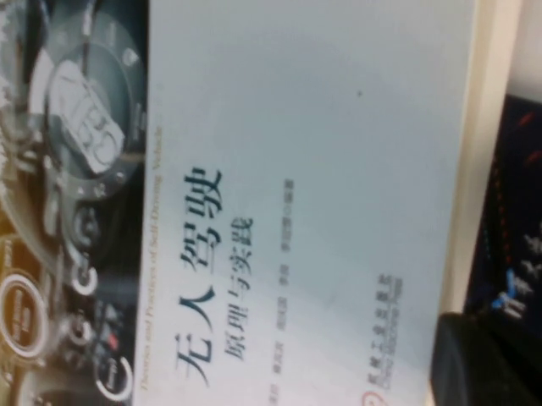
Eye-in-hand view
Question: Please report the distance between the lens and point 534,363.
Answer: 92 mm or so.

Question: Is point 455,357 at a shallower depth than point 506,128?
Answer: yes

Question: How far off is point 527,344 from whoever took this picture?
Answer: Looks like 98 mm.

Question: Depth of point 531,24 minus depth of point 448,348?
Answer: Roughly 21 mm farther from the camera.

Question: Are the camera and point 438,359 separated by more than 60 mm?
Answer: yes

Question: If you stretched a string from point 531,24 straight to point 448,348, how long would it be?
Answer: It comes to 82 mm.

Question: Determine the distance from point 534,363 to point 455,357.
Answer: Just about 14 mm.

